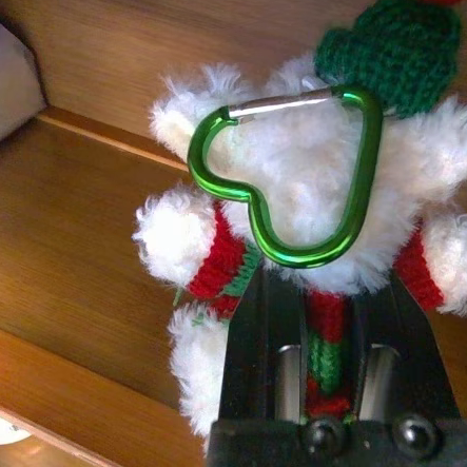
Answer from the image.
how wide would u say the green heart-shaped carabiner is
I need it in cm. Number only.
3.2

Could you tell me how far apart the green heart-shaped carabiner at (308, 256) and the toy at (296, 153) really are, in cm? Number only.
2.0

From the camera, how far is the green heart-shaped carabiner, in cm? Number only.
7.6

